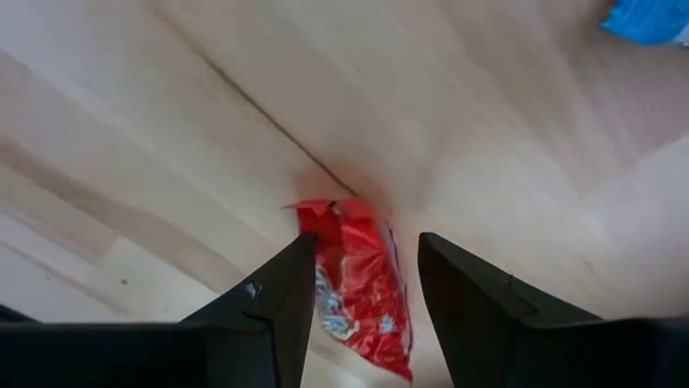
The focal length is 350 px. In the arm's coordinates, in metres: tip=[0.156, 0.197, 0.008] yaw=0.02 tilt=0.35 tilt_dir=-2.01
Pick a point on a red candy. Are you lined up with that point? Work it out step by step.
Red candy: at (361, 282)
Going straight down, the gripper lands at: (376, 252)
Offset right in the picture ≈ -0.003 m
Offset up in the picture ≈ -0.006 m
Picture right, in the arm's axes = (cos(yaw), sin(yaw)) = (cos(0.02), sin(0.02)) = (1.000, 0.020)
Picture up, in the arm's axes = (-sin(yaw), cos(yaw)) = (-0.020, 1.000)
Move = offset right × picture right + offset up × picture up = -0.003 × (1.000, 0.020) + (-0.006) × (-0.020, 1.000) = (-0.003, -0.006) m
Target = tip + move = (0.156, 0.197) + (-0.003, -0.006) = (0.153, 0.191) m
Distance to move = √((-0.003)² + (-0.006)²) = 0.007 m
Lined up (within 0.02 m)? 0.007 < 0.02, so yes
